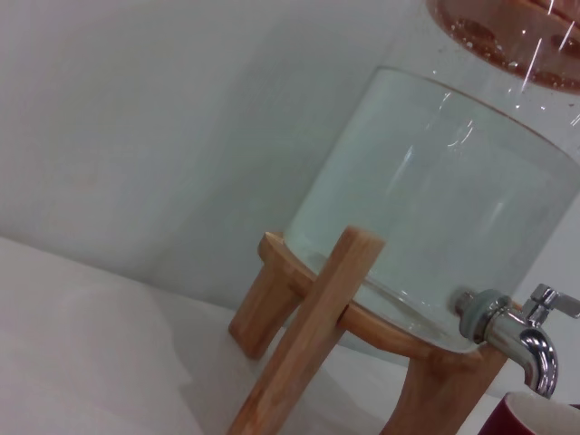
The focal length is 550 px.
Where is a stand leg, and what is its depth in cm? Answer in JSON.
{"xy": [313, 334], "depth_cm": 27.9}
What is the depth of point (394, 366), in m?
0.598
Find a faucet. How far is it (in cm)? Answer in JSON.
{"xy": [492, 319], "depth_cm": 30.1}
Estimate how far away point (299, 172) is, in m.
0.480
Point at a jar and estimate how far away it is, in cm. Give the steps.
Position in the image: (451, 159)
Endpoints: (362, 97), (567, 208)
Size in the image = sqrt((567 - 362)^2 + (208 - 97)^2) = 233 px
Physical size ≈ 13.2 cm
Distance from the camera = focal length * physical size / size in the image = 550 * 13.2 / 233 = 31.2 cm
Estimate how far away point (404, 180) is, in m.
0.307
